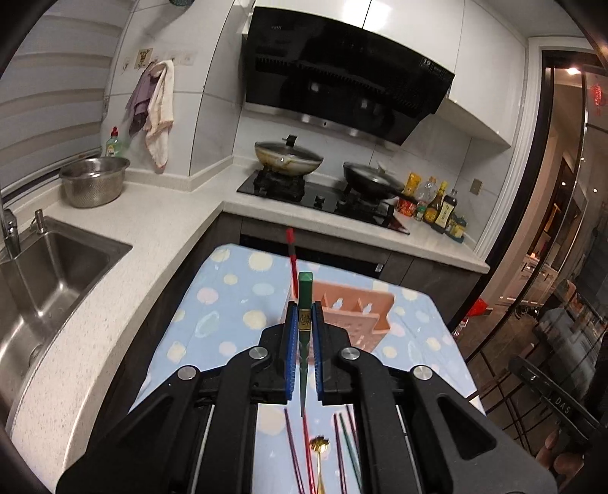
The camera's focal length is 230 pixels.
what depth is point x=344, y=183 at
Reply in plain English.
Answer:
The camera is 1.316 m from point x=344, y=183.
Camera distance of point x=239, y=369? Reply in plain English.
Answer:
Point x=239, y=369 sits about 0.064 m away.
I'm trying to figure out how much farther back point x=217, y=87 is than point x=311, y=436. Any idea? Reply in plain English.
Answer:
Roughly 0.416 m.
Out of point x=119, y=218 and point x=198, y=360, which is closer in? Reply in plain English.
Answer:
Point x=198, y=360.
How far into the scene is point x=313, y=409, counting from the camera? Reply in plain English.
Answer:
Maybe 0.305 m.
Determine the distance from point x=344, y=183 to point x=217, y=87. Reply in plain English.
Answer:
I get 0.877 m.
